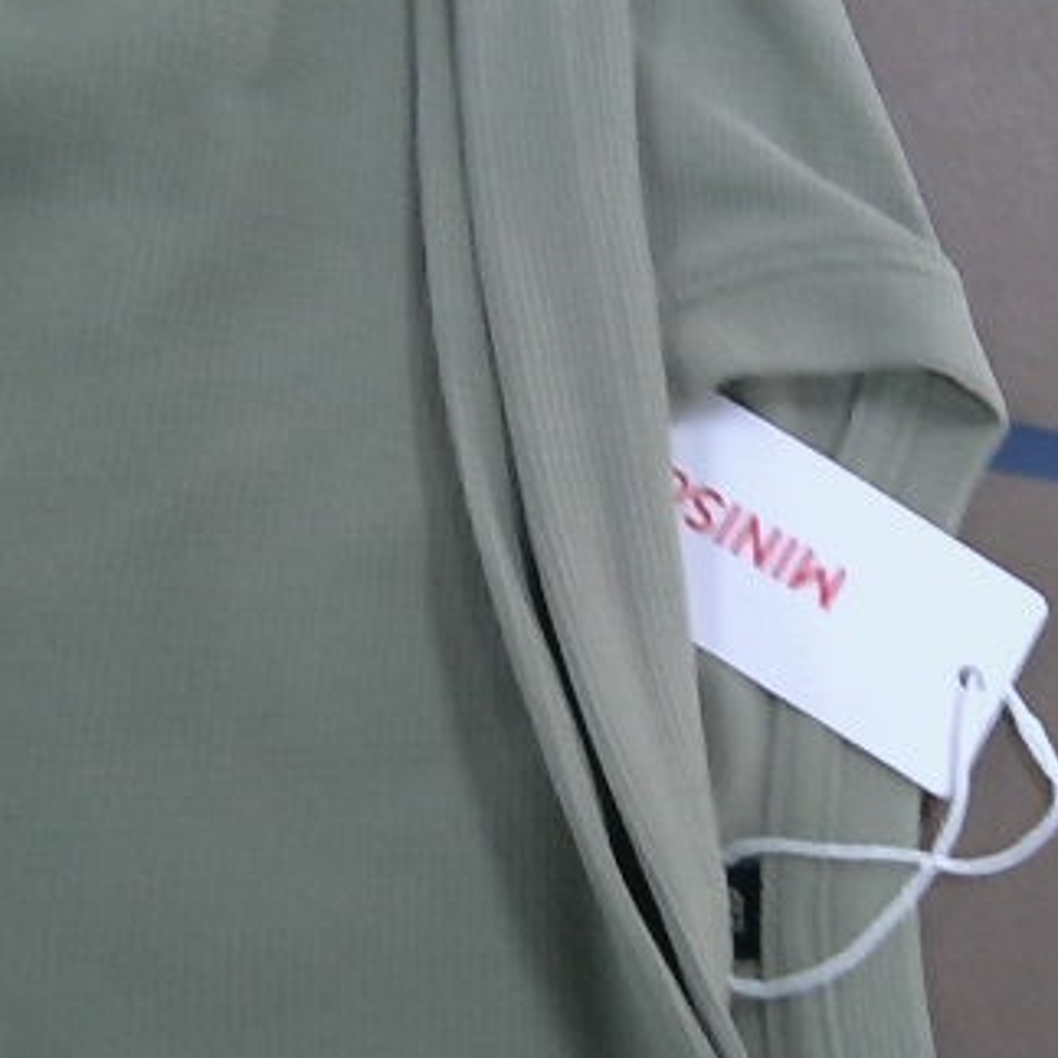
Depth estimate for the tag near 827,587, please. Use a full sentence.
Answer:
The range from the camera to the tag near 827,587 is 0.254 metres.
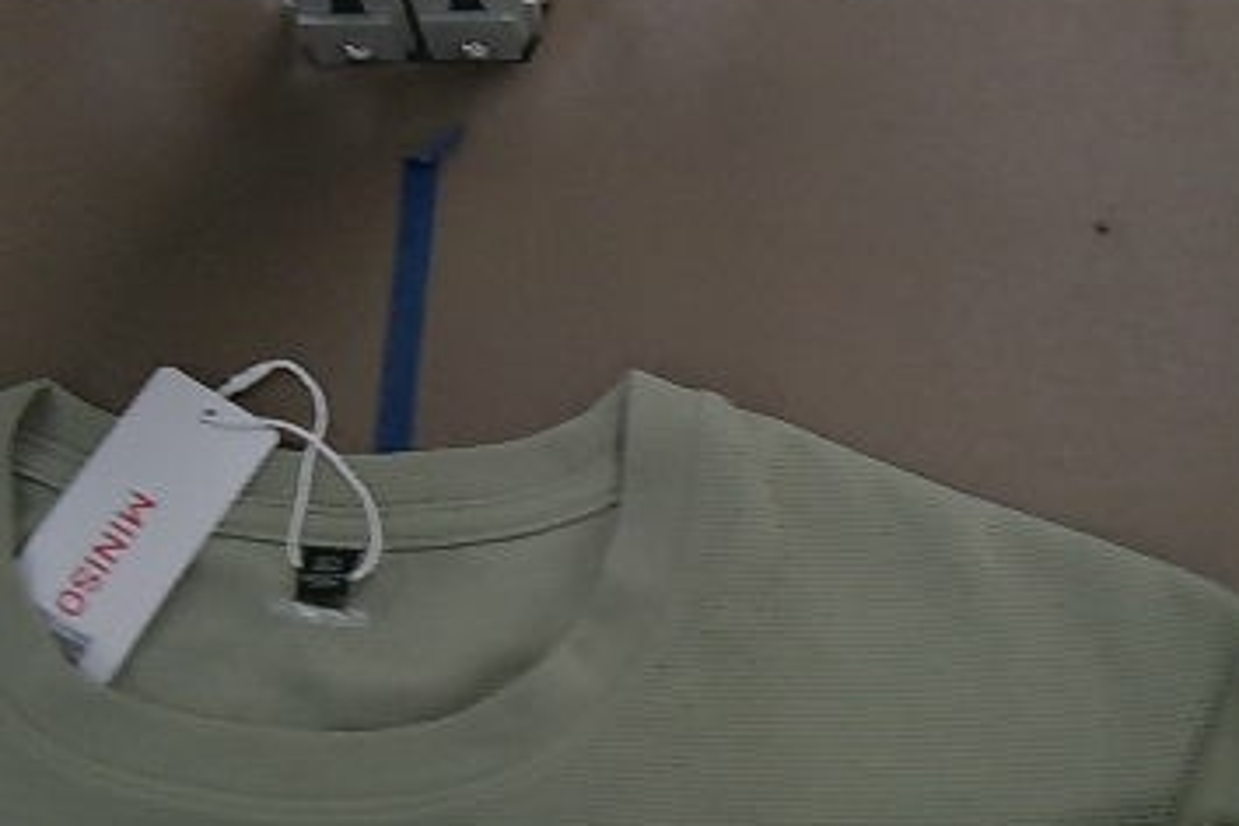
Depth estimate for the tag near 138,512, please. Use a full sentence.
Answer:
The range from the camera to the tag near 138,512 is 0.426 metres.
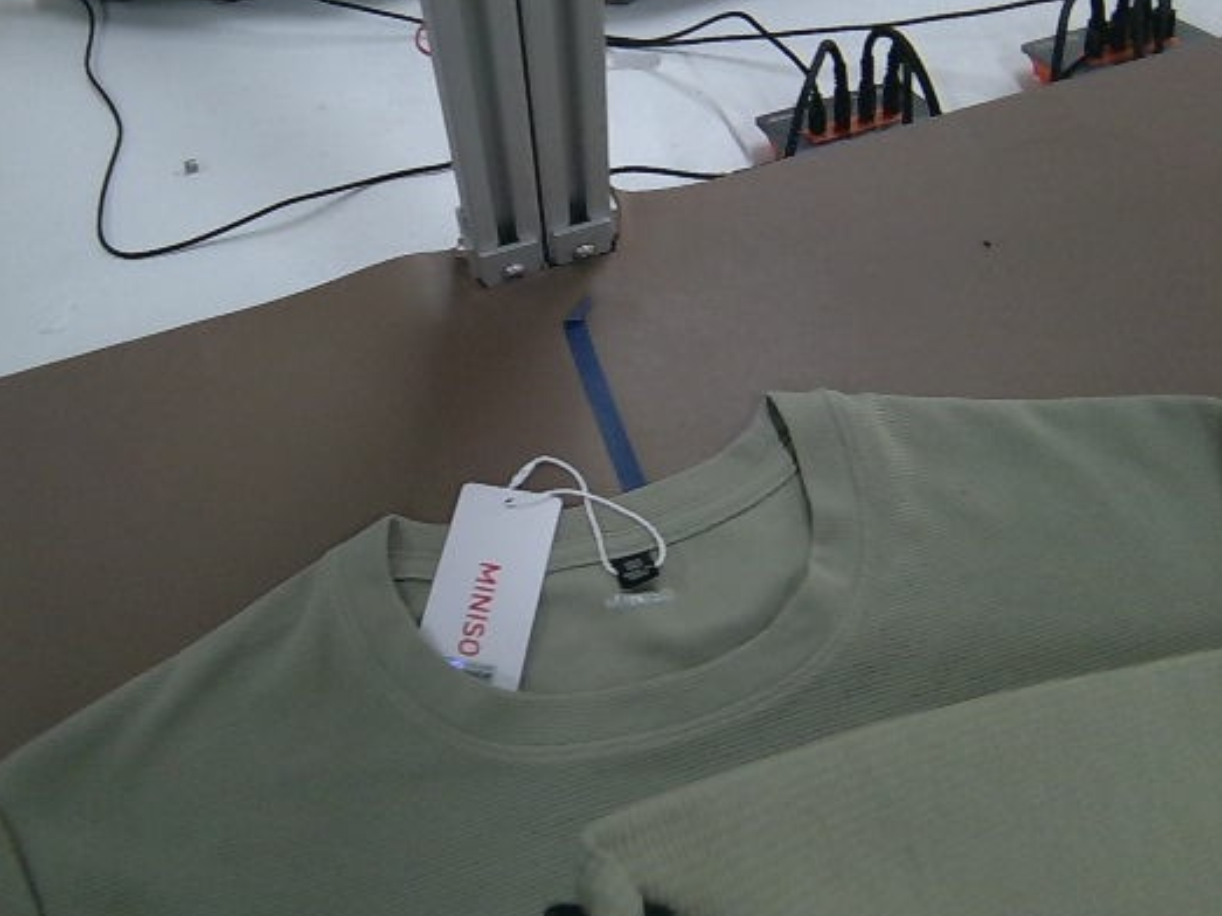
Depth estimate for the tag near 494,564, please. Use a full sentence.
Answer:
The range from the camera to the tag near 494,564 is 0.413 metres.
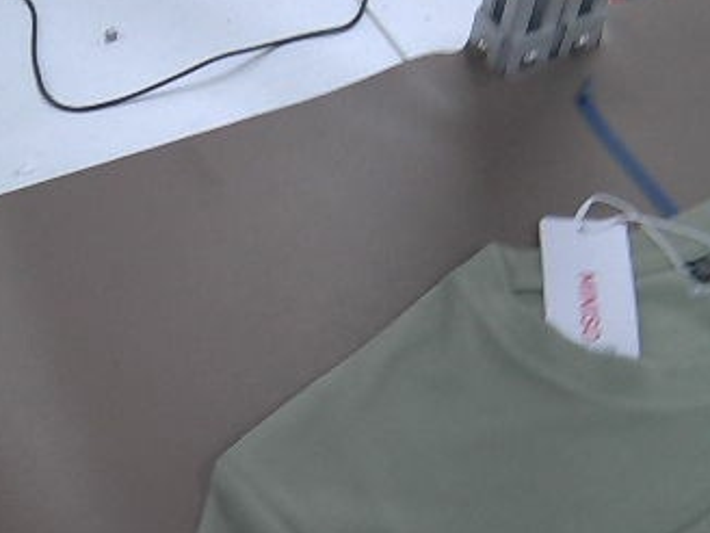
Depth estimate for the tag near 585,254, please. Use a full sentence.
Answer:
The range from the camera to the tag near 585,254 is 0.475 metres.
